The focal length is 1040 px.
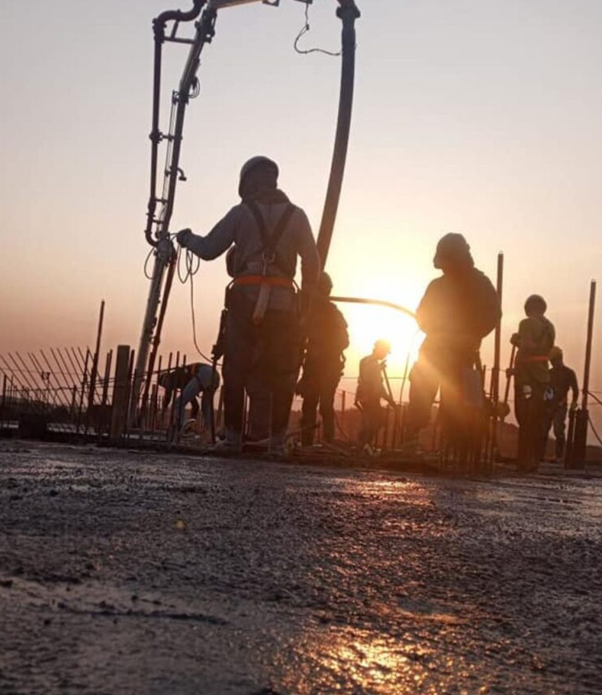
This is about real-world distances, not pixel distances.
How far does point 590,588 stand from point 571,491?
175 inches

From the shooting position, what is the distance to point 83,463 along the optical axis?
18.3 feet

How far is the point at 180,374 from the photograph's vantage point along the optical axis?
12.5 meters

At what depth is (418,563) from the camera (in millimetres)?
2476

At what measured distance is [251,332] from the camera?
7.45 meters

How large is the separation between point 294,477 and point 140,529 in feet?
8.94

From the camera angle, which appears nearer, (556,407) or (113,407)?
(113,407)

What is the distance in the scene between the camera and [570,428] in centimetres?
1487

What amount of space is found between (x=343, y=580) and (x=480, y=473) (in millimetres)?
6171

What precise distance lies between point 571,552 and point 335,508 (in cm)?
91

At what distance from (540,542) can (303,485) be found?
68.6 inches

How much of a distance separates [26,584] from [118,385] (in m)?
9.76

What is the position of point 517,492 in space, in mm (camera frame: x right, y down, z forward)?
(1189, 798, 5739)

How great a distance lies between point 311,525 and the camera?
3.04 m

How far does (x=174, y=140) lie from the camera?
65.4 ft

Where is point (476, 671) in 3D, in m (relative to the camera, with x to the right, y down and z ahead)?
(0.25, 0.46, 1.47)

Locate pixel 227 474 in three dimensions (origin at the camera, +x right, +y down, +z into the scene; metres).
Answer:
(-0.37, 0.63, 5.17)

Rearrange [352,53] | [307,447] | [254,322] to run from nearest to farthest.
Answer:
1. [254,322]
2. [307,447]
3. [352,53]

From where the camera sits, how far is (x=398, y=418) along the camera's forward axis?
1418cm

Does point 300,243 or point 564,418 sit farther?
point 564,418

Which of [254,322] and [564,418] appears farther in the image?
[564,418]

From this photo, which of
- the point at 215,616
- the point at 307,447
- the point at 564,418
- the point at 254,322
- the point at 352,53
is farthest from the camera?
the point at 564,418

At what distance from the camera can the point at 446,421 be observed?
794cm
